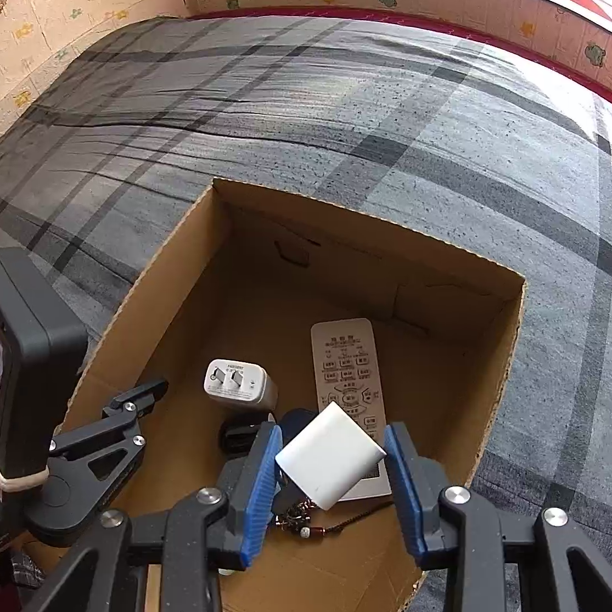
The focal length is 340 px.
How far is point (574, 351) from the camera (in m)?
0.262
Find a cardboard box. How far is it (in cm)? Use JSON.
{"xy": [258, 264], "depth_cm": 28.5}
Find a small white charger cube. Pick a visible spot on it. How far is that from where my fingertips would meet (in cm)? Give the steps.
Where the fingertips would meet: at (336, 437), depth ≈ 12.9 cm
Small white charger cube: at (332, 455), depth ≈ 10.6 cm
Ahead = object depth - fingertip depth = 10.6 - 12.9 = -2.3 cm
Right of the fingertips ≈ -0.2 cm
Down from the fingertips ≈ 0.0 cm
Distance = sqrt(ahead^2 + right^2 + down^2) = sqrt((-2.3)^2 + (-0.2)^2 + 0.0^2) = 2.3 cm
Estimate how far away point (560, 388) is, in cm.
25.0
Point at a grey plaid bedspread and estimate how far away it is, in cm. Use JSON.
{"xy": [456, 140], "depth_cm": 36.9}
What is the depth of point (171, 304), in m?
0.210
